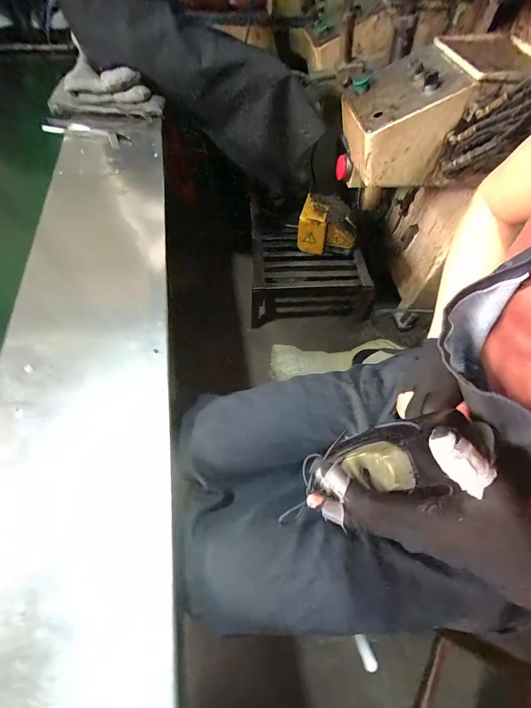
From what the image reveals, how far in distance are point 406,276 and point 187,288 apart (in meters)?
0.908

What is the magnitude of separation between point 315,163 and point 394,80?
1.503 ft

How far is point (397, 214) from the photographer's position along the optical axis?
119.6 cm

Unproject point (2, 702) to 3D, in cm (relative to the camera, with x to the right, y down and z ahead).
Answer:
(-21.9, 29.0, 24.5)

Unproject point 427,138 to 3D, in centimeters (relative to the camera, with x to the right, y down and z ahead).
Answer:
(37.3, -49.5, 67.6)

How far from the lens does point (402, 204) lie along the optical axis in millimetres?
1160

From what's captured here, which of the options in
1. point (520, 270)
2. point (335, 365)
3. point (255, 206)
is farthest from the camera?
point (255, 206)

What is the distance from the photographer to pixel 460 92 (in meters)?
0.605

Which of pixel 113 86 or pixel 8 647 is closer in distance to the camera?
pixel 8 647

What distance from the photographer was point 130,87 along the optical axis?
0.722 metres

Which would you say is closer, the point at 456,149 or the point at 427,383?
the point at 427,383

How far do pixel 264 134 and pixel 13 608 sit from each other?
3.617 ft

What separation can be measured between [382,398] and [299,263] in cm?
85.9

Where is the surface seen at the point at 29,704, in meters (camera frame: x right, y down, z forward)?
(-0.196, 0.291, 0.244)

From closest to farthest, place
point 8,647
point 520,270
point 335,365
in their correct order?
point 520,270 < point 8,647 < point 335,365

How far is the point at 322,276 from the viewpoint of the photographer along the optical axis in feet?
3.746

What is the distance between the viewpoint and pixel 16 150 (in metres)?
0.722

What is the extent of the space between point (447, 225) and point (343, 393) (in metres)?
0.854

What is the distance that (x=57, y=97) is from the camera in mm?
742

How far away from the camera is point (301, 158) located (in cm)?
106.7

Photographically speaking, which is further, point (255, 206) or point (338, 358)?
point (255, 206)

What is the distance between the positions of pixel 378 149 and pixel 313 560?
805mm

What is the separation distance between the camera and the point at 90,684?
0.842ft
